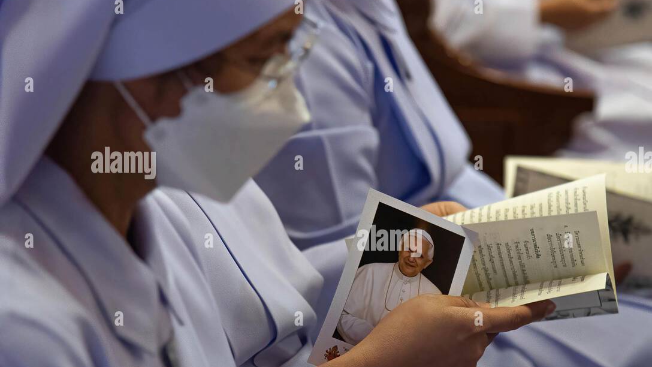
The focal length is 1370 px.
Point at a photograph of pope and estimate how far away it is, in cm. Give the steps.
Position in the image: (387, 286)
Endpoints: (340, 336), (432, 239)
Span in the image = sqrt((432 - 340)**2 + (336 - 239)**2) = 134 px
Real span ~ 11.0 cm
Distance from the camera = focal length * real span / span in the image = 1370 * 11.0 / 134 = 112.5 cm
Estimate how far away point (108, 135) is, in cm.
99.1
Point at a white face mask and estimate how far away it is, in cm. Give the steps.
Position in the image: (221, 135)
Endpoints: (157, 156), (307, 109)
Span in the image = sqrt((307 - 157)**2 + (156 - 109)**2) = 157 px
Real span ~ 11.7 cm
Distance from the camera = focal length * real span / span in the image = 1370 * 11.7 / 157 = 102.1 cm
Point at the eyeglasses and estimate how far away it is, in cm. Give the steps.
Position in the image: (292, 54)
Endpoints: (267, 86), (317, 23)
Span in the image = sqrt((317 - 267)**2 + (86 - 23)**2) = 80 px
Real span ~ 6.3 cm
Distance from the camera = focal length * real span / span in the image = 1370 * 6.3 / 80 = 107.9 cm
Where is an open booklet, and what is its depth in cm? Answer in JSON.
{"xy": [633, 216], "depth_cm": 139.8}
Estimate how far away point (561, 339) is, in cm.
134.1
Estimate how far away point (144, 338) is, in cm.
100.9
